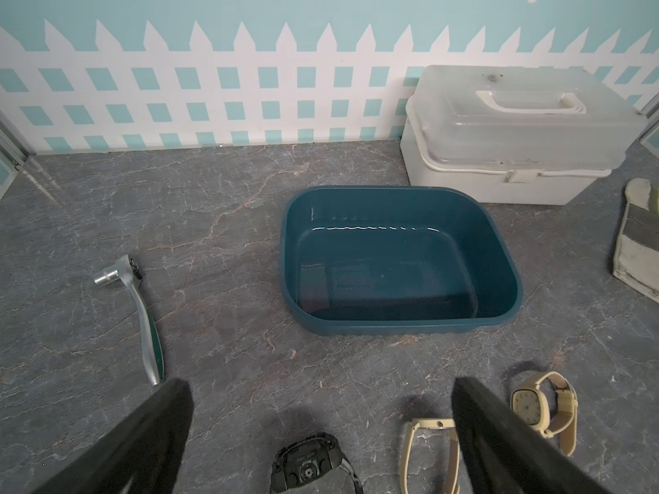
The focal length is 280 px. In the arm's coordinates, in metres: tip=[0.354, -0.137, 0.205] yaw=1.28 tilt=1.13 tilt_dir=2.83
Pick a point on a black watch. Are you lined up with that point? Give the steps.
Black watch: pixel (312, 457)
Spot straight below the gripper: (308, 437)
Offset right in the picture ≈ 0.003 m
Offset up in the picture ≈ -0.013 m
Picture right, in the arm's axes = (cos(yaw), sin(yaw)) = (cos(1.28), sin(1.28)) = (0.287, 0.958)
Picture up, in the arm's axes = (-sin(yaw), cos(yaw)) = (-0.958, 0.287)
Move = offset right * picture right + offset up * picture up = 0.003 * (0.287, 0.958) + (-0.013) * (-0.958, 0.287) = (0.013, -0.001) m
Target = tip + move = (0.354, -0.137) + (0.013, -0.001) = (0.367, -0.138) m
Distance to move = sqrt(0.013^2 + (-0.001)^2) = 0.013 m
Lined up (within 0.02 m)? 0.013 < 0.02, so yes
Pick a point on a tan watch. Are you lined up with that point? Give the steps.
Tan watch: pixel (529, 400)
Spot straight below the gripper: (308, 437)
Offset right in the picture ≈ 0.210 m
Offset up in the picture ≈ 0.027 m
Picture right, in the arm's axes = (cos(yaw), sin(yaw)) = (cos(1.28), sin(1.28)) = (0.287, 0.958)
Picture up, in the arm's axes = (-sin(yaw), cos(yaw)) = (-0.958, 0.287)
Move = offset right * picture right + offset up * picture up = 0.210 * (0.287, 0.958) + 0.027 * (-0.958, 0.287) = (0.034, 0.209) m
Target = tip + move = (0.354, -0.137) + (0.034, 0.209) = (0.388, 0.072) m
Distance to move = sqrt(0.034^2 + 0.209^2) = 0.212 m
Lined up (within 0.02 m)? 0.212 >= 0.02, so no
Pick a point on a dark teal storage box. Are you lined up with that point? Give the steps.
Dark teal storage box: pixel (394, 259)
Spot straight below the gripper: (308, 437)
Offset right in the picture ≈ 0.110 m
Offset up in the picture ≈ 0.181 m
Picture right, in the arm's axes = (cos(yaw), sin(yaw)) = (cos(1.28), sin(1.28)) = (0.287, 0.958)
Picture up, in the arm's axes = (-sin(yaw), cos(yaw)) = (-0.958, 0.287)
Move = offset right * picture right + offset up * picture up = 0.110 * (0.287, 0.958) + 0.181 * (-0.958, 0.287) = (-0.142, 0.157) m
Target = tip + move = (0.354, -0.137) + (-0.142, 0.157) = (0.212, 0.020) m
Distance to move = sqrt((-0.142)^2 + 0.157^2) = 0.212 m
Lined up (within 0.02 m)? 0.212 >= 0.02, so no
